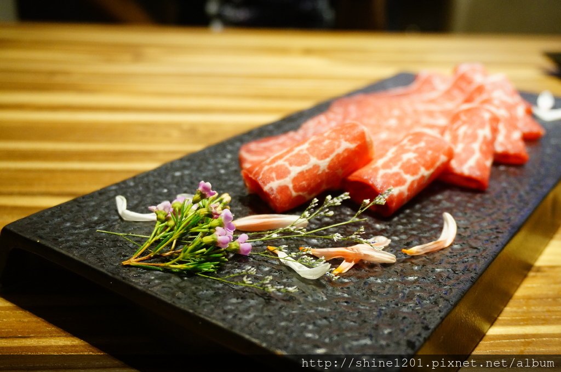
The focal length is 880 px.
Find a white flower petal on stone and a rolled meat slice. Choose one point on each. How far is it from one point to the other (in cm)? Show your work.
White flower petal on stone: pixel (268, 222), depth ≈ 41.4 cm
Rolled meat slice: pixel (310, 167), depth ≈ 44.5 cm
Difference across the image ≈ 3.4 cm
Depth difference = 44.5 - 41.4 = 3.1 cm
Distance = √(difference across the image² + depth difference²) = √(3.4² + 3.1²) = 4.6 cm
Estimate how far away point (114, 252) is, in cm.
38.5
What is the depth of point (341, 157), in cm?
45.2
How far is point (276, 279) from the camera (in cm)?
37.7
